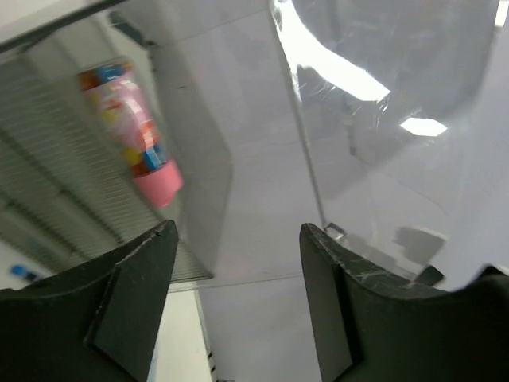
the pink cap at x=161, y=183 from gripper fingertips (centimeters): 14.9
